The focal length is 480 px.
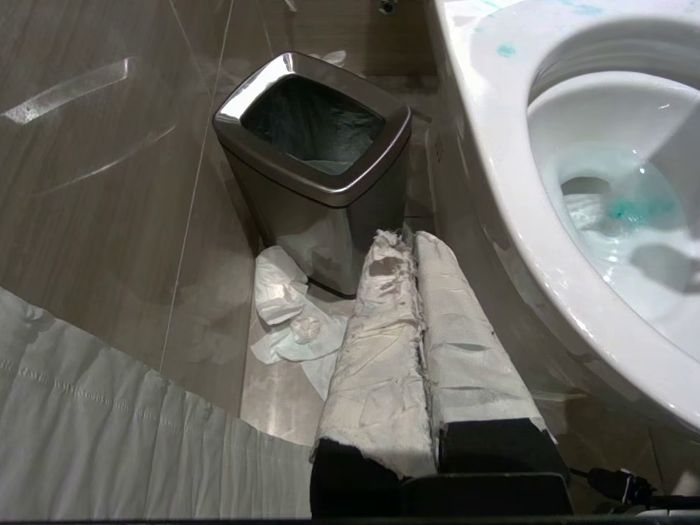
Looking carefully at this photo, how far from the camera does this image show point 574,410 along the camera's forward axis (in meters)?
0.694

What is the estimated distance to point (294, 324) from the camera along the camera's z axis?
2.553 feet

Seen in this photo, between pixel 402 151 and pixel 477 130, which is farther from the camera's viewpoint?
pixel 402 151

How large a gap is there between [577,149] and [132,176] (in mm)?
507

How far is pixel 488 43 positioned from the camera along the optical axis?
0.462 m

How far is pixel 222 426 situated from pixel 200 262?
27.8 centimetres

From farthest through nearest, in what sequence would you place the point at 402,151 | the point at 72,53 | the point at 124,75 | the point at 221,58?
the point at 221,58 → the point at 402,151 → the point at 124,75 → the point at 72,53

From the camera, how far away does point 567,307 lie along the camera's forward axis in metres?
0.337

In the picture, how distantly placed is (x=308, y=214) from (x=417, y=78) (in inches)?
26.83

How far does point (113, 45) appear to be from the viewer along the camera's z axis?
16.40 inches

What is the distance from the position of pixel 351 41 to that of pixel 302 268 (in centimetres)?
56.9

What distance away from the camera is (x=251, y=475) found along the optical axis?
0.450m

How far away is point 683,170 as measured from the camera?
0.538 meters

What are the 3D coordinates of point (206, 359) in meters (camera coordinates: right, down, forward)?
(-0.185, 0.126, 0.620)

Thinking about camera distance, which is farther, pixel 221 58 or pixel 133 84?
pixel 221 58

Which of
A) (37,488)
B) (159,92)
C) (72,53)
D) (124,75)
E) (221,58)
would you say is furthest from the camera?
(221,58)

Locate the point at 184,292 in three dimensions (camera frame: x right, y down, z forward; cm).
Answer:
(-19.2, 3.5, 55.8)

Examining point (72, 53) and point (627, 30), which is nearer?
point (72, 53)

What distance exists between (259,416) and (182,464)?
444 millimetres

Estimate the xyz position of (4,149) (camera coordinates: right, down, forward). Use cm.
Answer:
(-21.3, -7.0, 30.1)

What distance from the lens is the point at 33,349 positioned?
0.183m

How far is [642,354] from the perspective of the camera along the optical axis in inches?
12.31

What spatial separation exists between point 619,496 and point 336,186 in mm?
468
